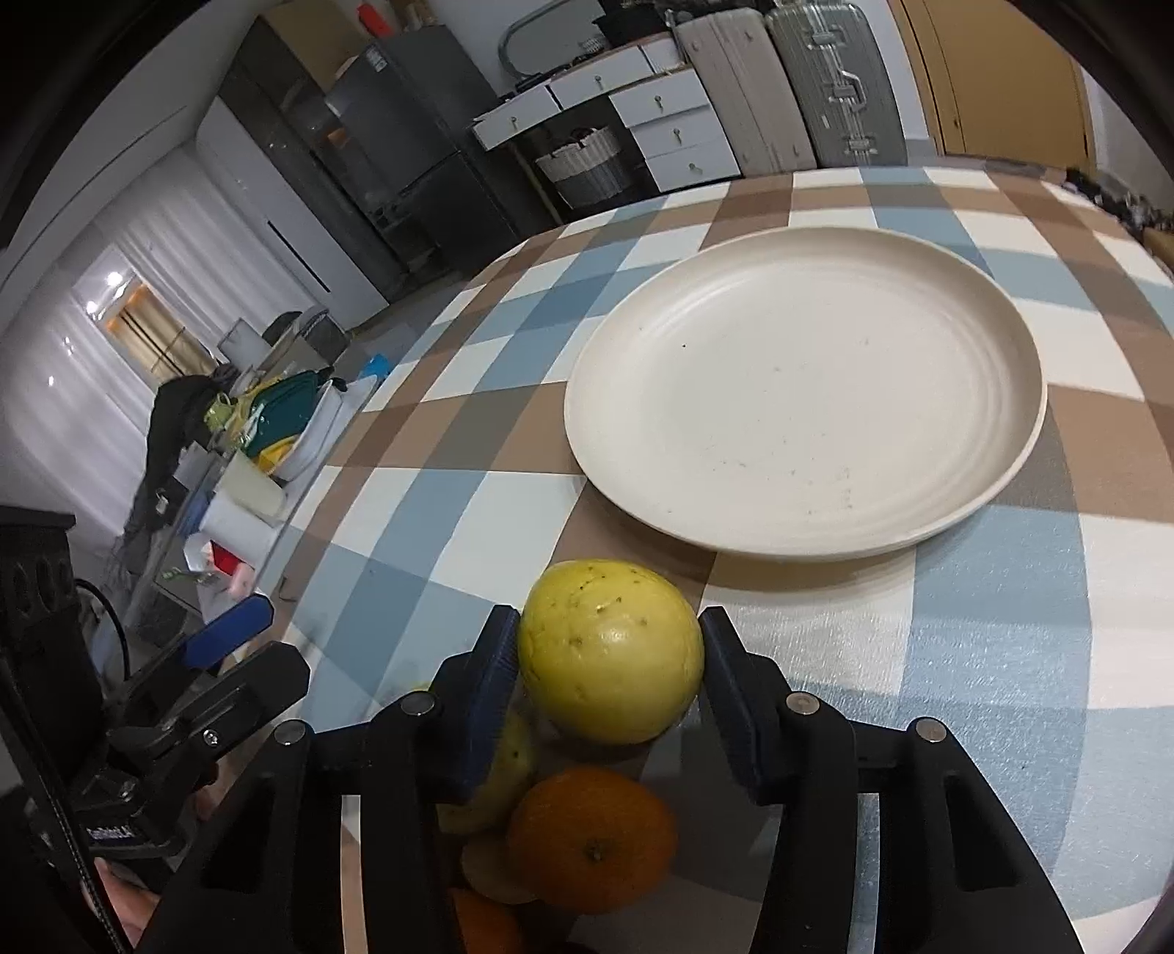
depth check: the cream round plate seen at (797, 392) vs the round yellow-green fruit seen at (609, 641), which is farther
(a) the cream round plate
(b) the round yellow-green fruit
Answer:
a
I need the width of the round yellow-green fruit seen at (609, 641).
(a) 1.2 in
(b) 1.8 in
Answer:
b
